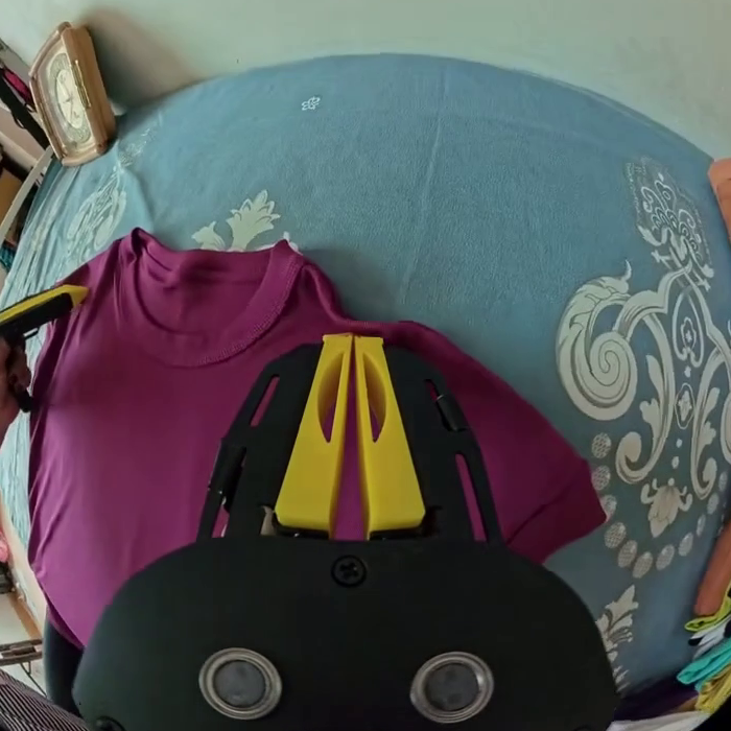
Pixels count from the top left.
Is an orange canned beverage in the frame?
No.

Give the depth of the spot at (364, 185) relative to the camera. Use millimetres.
192 mm.

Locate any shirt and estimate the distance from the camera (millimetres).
(159, 421), 194 mm

